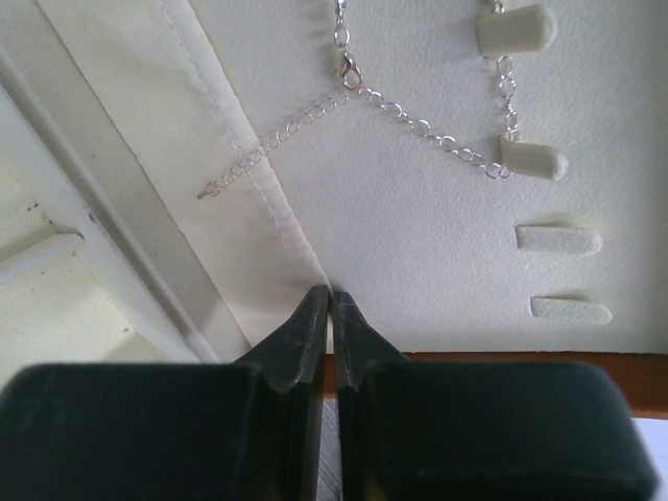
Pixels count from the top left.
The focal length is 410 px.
Of the pair the surface at (50,295) and the surface at (507,293), the one farther out is the surface at (50,295).
From the camera's viewpoint, the closer of the surface at (637,268) and the surface at (88,244) is the surface at (637,268).
The surface at (34,149) sits 128 millimetres from the camera.
From the surface at (637,268) to the surface at (70,431) it is 119 millimetres.
Measured from the camera, the surface at (460,349) is 140 millimetres away.
The distance between the camera and the surface at (70,431) comes out to 31 millimetres.
